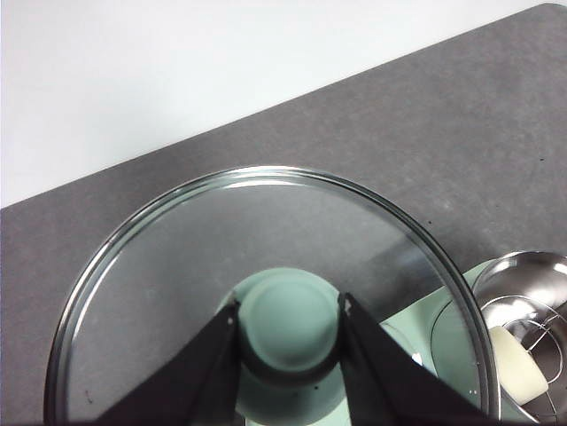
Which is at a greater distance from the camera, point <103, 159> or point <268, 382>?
point <103, 159>
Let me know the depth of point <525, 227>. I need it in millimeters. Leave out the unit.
547
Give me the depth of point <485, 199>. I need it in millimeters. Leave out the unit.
569
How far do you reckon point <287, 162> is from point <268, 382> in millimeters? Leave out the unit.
503
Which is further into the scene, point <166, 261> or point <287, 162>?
point <287, 162>
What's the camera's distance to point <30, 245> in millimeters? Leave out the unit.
505
